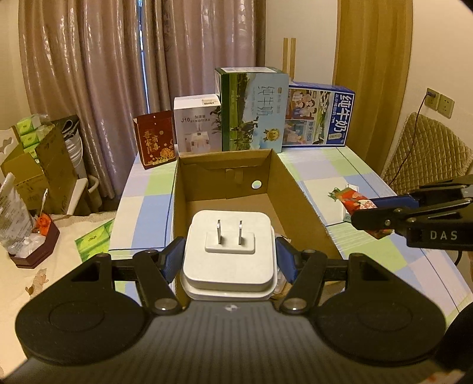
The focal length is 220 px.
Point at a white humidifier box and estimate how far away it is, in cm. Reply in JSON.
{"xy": [197, 123], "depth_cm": 60.5}
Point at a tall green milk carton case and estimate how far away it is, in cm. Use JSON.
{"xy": [254, 109], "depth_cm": 61.3}
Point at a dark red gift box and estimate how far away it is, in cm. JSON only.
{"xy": [154, 138], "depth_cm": 60.5}
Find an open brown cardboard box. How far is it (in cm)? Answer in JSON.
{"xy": [296, 190], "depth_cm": 38.1}
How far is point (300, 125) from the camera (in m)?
0.712
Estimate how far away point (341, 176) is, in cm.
62.7
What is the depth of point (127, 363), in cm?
3.4
